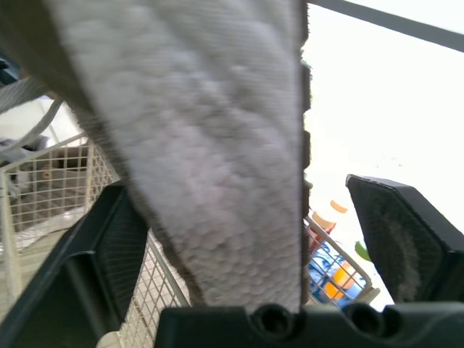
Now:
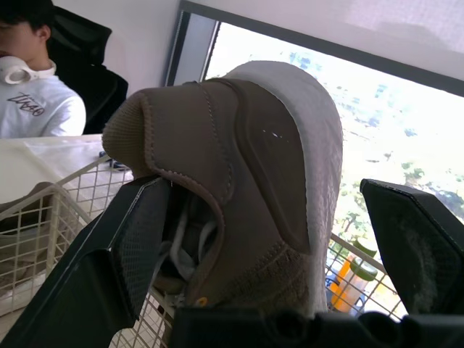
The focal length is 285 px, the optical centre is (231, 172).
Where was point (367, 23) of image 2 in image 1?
out of view
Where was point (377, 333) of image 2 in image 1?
on the gripper
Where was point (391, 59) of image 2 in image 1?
out of view
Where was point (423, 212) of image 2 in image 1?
on the gripper
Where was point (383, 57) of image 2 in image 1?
out of view
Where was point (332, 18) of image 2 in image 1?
out of view
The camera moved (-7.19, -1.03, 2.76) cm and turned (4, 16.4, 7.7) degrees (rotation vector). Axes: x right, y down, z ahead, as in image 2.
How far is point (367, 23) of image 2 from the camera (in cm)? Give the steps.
Match in image 1: out of view, so can't triangulate
Estimated depth ≈ 73.1 cm
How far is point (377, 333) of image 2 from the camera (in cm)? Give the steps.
Match in image 1: it moves with the camera, so can't triangulate
Estimated depth ≈ 5.7 cm
